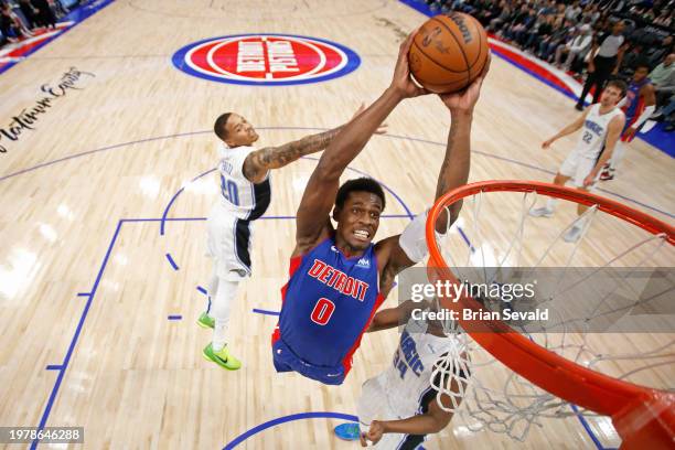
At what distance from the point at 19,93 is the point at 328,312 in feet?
27.2

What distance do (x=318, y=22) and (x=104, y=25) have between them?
5950 mm

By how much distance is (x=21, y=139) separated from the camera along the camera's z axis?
609cm

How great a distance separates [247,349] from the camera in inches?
132

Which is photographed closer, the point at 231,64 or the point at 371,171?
the point at 371,171

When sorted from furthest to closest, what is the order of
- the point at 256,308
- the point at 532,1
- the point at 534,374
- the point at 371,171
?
1. the point at 532,1
2. the point at 371,171
3. the point at 256,308
4. the point at 534,374

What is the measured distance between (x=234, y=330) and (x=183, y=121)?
4.56 m

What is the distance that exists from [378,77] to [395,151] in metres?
3.38

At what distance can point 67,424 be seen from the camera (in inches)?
111

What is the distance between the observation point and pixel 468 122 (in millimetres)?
1543

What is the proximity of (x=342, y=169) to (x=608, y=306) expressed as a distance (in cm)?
383

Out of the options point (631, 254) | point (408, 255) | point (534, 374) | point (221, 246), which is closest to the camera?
point (534, 374)

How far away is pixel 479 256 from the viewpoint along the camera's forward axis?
4375 mm

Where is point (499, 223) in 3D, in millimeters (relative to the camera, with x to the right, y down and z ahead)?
(1933, -20, 5008)

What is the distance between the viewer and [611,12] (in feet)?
33.0

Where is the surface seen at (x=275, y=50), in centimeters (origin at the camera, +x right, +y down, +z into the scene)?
(-150, -422, 1010)

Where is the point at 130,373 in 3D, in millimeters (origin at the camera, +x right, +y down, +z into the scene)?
(-1554, 1115, 3146)

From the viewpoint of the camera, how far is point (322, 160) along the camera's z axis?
5.17 feet

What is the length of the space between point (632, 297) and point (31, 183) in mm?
6855

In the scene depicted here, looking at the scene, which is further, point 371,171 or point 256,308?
point 371,171

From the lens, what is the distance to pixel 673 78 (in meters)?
7.90

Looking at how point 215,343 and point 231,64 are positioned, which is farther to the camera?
point 231,64

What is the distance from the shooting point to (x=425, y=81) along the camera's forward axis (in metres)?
1.59
